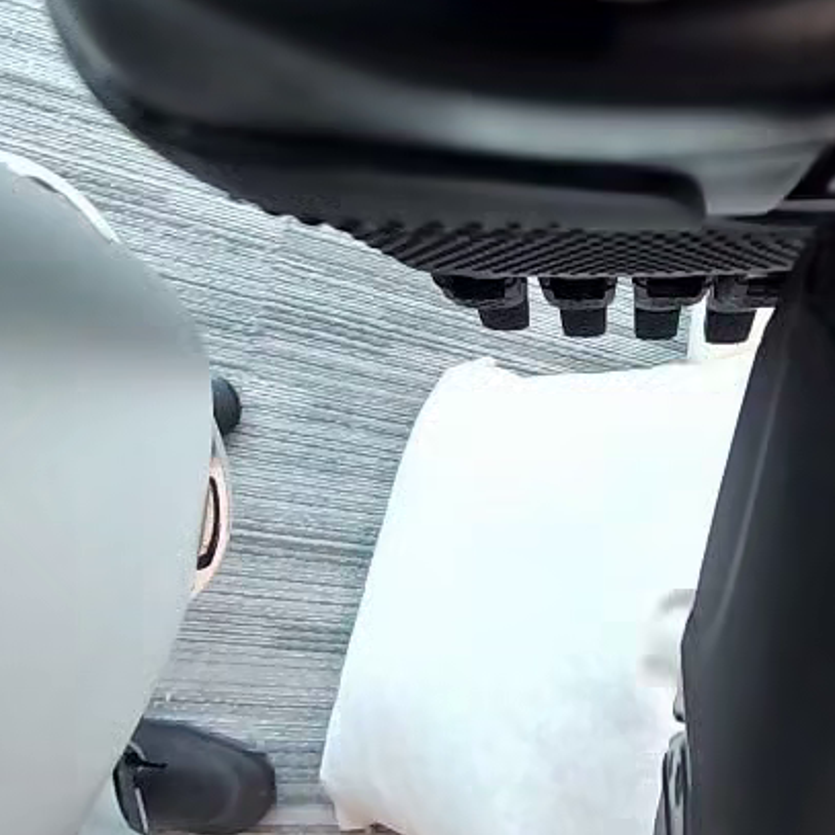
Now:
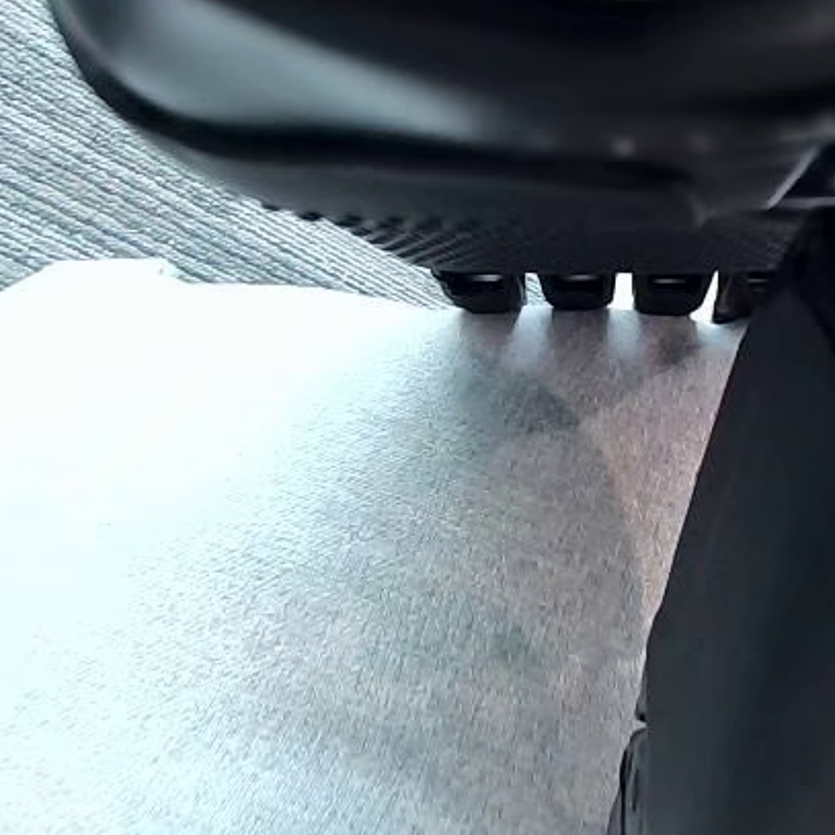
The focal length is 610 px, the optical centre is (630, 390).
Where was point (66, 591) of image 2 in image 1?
[534, 463]
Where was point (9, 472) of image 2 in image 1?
[501, 432]
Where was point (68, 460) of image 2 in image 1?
[517, 425]
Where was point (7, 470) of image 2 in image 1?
[500, 432]
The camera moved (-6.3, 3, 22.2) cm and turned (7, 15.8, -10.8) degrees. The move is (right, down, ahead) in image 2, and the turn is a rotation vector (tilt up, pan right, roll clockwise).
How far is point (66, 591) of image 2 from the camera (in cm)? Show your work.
In image 1: (534, 463)
Lens distortion: small
Corrected for the turn = (534, 463) rotated by (-7, -15.8, 10.8) degrees = (324, 512)
Disparity in x = 324 − 66 = 258 px
Pixels from centre = 324 − 630 = -306 px
Depth = (focal length × move right − pixels from centre × move ahead) ÷ disparity = (610 × (-6.3) − (-306) × 22.2) ÷ 258 = (-3843 − (-6793.2)) ÷ 258 = 2950.2 ÷ 258 = 11.4 cm
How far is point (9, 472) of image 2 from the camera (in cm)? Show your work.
In image 1: (501, 432)
Lens distortion: small
Corrected for the turn = (501, 432) rotated by (-7, -15.8, 10.8) degrees = (292, 471)
Disparity in x = 292 − 9 = 283 px
Pixels from centre = 292 − 630 = -338 px
Depth = (focal length × move right − pixels from centre × move ahead) ÷ disparity = (610 × (-6.3) − (-338) × 22.2) ÷ 283 = (-3843 − (-7503.6)) ÷ 283 = 3660.6 ÷ 283 = 12.9 cm
